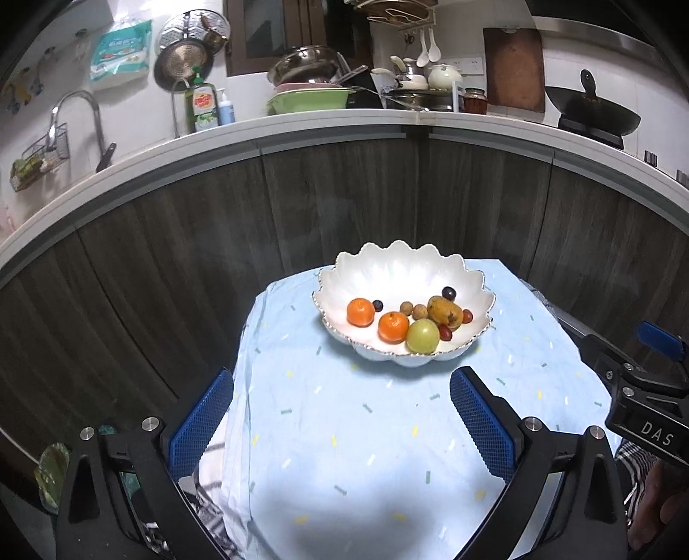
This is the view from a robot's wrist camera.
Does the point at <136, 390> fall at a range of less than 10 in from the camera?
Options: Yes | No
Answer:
No
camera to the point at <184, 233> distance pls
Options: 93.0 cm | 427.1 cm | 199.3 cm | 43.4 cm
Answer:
43.4 cm
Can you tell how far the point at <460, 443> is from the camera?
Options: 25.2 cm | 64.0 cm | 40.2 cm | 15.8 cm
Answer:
25.2 cm
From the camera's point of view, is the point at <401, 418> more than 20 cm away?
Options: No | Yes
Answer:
Yes
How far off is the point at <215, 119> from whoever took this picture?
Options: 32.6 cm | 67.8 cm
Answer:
67.8 cm
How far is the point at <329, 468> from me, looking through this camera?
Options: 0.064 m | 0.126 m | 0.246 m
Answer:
0.246 m
